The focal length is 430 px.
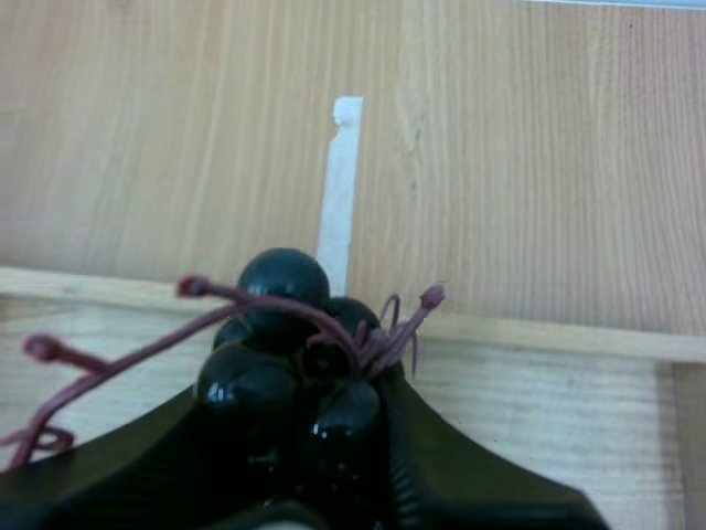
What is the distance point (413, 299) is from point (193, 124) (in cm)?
11.2

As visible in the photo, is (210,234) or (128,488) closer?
(128,488)

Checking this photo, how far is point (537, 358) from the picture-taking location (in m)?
0.140

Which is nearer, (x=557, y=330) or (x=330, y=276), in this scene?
(x=557, y=330)

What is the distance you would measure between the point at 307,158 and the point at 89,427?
0.120 meters

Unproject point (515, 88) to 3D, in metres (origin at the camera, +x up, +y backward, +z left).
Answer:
(0.074, -0.173, -0.065)

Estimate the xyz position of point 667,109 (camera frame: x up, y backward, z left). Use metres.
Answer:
(0.064, -0.170, -0.125)

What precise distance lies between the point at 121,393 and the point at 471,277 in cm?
12.6

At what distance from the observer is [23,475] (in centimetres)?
6.0

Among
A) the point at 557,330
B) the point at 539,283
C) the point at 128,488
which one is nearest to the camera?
the point at 128,488

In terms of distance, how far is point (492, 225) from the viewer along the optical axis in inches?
6.31

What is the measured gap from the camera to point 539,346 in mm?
128

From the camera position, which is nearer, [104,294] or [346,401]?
[346,401]

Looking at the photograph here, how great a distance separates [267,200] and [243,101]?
0.045 metres

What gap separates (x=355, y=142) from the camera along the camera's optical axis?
169 millimetres

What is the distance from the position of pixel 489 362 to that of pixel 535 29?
14.2cm

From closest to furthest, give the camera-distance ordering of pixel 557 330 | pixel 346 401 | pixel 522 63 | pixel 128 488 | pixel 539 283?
pixel 128 488
pixel 346 401
pixel 557 330
pixel 539 283
pixel 522 63

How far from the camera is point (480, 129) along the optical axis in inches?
6.67

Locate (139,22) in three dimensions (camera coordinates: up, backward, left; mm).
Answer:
(107, -184, 94)

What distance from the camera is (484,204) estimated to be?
0.532 feet

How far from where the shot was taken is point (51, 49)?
0.182m

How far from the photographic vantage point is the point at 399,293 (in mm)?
155

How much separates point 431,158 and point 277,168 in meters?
0.060
